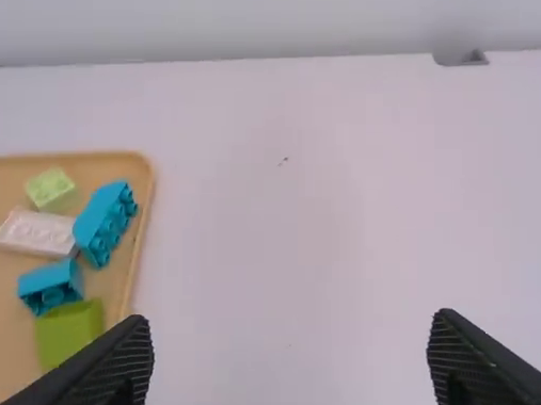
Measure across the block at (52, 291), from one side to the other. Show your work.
Actual span ~ 2.8 cm
Edge pixels: (42, 266), (58, 305)
Apparent span = sqrt((58 - 42)**2 + (305 - 266)**2) = 42 px
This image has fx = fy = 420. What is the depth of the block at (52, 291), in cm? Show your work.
Distance from the camera = focal length * actual span / apparent span = 420 * 2.8 / 42 = 28.0 cm
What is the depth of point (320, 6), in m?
0.499
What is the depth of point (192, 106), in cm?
44.9
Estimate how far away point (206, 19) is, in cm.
50.1
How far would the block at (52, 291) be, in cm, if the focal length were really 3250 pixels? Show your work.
Distance from the camera = focal length * actual span / apparent span = 3250 * 2.8 / 42 = 216.7 cm
